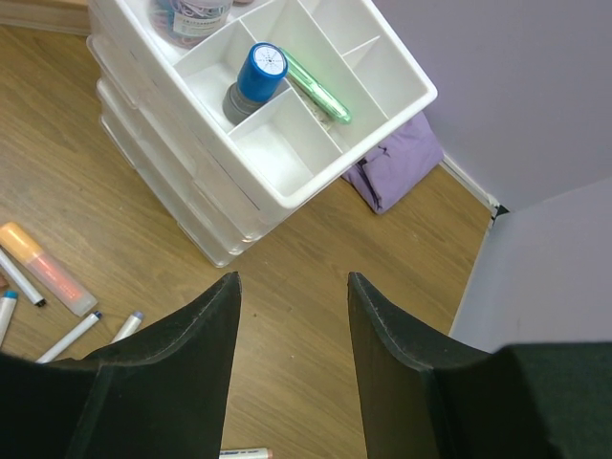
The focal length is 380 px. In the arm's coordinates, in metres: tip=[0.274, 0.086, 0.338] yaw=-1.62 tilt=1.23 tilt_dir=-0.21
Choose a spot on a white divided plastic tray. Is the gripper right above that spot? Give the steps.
White divided plastic tray: at (279, 155)
Spot straight below the gripper: (185, 331)
Offset right in the image ≈ 0.035 m
Offset up in the image ≈ 0.126 m
Image right, in the arm's axes = (cos(yaw), sin(yaw)) = (cos(-1.62), sin(-1.62)) = (-0.049, -0.999)
Image up, in the arm's axes = (-sin(yaw), cos(yaw)) = (0.999, -0.049)
Move = offset right · image right + offset up · image up = 0.035 · (-0.049, -0.999) + 0.126 · (0.999, -0.049) = (0.124, -0.041) m
Target = tip + move = (0.274, 0.086) + (0.124, -0.041) = (0.398, 0.045) m
Distance to move = √(0.124² + (-0.041)²) = 0.131 m
Lined up (within 0.02 m)? 0.131 ≥ 0.02, so no
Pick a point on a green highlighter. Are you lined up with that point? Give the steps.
Green highlighter: at (316, 91)
Spot straight below the gripper: (185, 331)
Offset right in the image ≈ 0.055 m
Offset up in the image ≈ 0.177 m
Image right, in the arm's axes = (cos(yaw), sin(yaw)) = (cos(-1.62), sin(-1.62)) = (-0.049, -0.999)
Image up, in the arm's axes = (-sin(yaw), cos(yaw)) = (0.999, -0.049)
Move = offset right · image right + offset up · image up = 0.055 · (-0.049, -0.999) + 0.177 · (0.999, -0.049) = (0.174, -0.064) m
Target = tip + move = (0.274, 0.086) + (0.174, -0.064) = (0.448, 0.022) m
Distance to move = √(0.174² + (-0.064)²) = 0.185 m
Lined up (within 0.02 m)? 0.185 ≥ 0.02, so no
